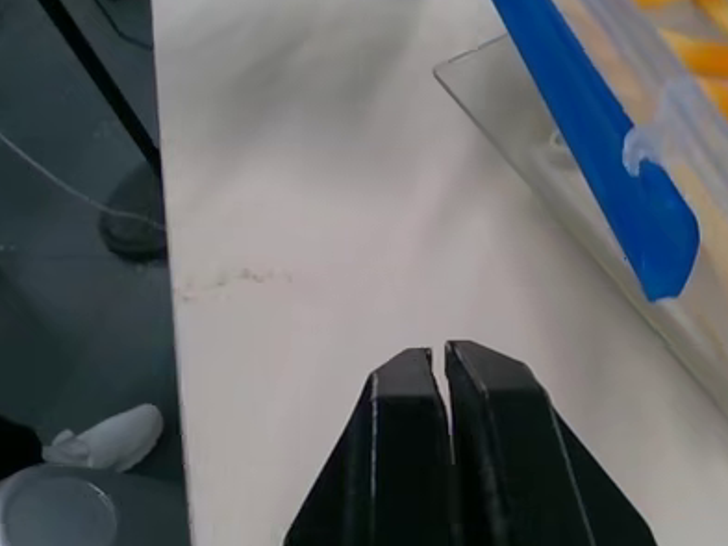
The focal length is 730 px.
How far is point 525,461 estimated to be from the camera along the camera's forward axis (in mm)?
67

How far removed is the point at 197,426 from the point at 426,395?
0.167 metres

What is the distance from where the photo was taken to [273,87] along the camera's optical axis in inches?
13.66

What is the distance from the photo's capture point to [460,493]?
70 millimetres

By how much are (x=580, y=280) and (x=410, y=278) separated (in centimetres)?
5.6

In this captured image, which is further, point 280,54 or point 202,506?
point 280,54

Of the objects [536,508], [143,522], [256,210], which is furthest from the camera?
[143,522]

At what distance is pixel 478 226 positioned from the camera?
0.799 ft

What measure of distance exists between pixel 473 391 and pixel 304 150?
241 mm

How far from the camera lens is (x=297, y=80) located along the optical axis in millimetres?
344

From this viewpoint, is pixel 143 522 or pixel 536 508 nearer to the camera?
pixel 536 508

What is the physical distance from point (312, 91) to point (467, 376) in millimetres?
272

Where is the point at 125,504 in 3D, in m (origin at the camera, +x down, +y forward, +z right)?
(0.124, 0.391, -0.128)

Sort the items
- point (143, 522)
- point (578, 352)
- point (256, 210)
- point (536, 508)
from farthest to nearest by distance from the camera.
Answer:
point (143, 522) > point (256, 210) > point (578, 352) > point (536, 508)

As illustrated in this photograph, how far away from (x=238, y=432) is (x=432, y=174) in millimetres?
115

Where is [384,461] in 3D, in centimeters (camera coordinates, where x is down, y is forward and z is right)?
(1.8, 6.7, 0.2)

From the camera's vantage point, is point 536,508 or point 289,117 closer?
point 536,508

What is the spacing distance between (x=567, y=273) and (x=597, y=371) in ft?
0.122

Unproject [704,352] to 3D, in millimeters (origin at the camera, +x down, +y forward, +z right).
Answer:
(20, 180, 87)

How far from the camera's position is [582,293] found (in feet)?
0.682

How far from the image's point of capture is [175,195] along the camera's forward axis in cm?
31.5

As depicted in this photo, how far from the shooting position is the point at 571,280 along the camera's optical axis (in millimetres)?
213

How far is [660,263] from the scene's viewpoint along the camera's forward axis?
0.488 feet
